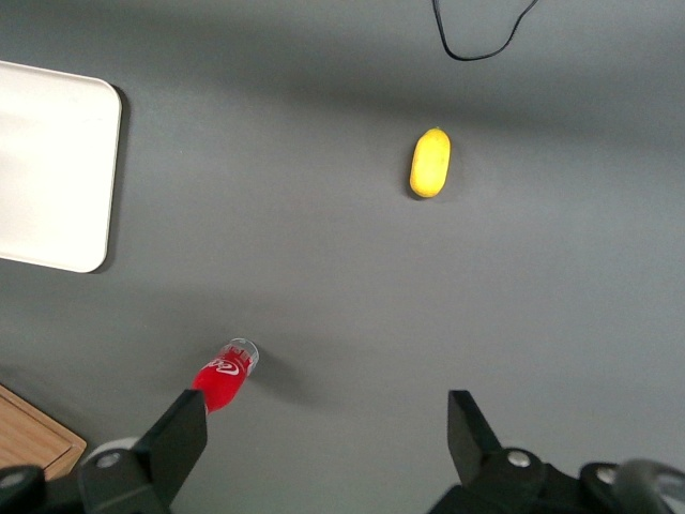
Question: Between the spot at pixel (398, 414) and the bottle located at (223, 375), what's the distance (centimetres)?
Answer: 26.7 cm.

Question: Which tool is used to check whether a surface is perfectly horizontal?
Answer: A spirit level.

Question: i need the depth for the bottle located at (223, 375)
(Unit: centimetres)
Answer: 49.0 cm.

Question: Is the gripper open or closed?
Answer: The gripper is open.

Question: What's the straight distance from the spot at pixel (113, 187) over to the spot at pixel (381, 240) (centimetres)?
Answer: 36.7 cm.

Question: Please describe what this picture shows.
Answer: The picture shows a grey surface holding a white tray, a yellow oblong object, a red bottle and part of a wooden object, with black gripper fingers at the bottom edge and a dark cable at the top.

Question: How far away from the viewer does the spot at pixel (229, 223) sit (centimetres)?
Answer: 57.6 cm.

